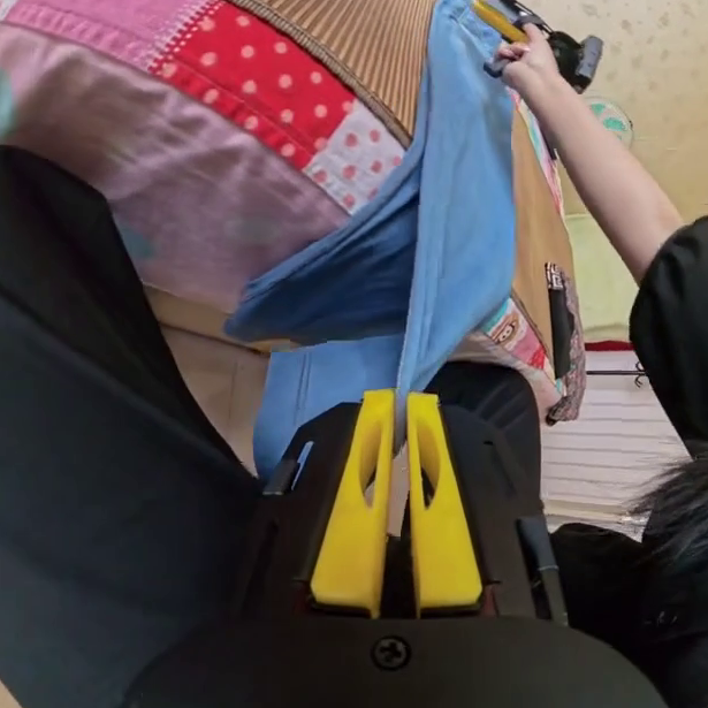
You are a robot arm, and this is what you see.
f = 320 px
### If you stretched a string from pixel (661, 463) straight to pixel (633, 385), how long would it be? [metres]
0.775

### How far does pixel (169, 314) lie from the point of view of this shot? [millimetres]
723

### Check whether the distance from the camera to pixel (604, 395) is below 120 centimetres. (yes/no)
no

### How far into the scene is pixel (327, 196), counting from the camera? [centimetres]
26.9

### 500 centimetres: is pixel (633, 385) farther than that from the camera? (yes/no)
no

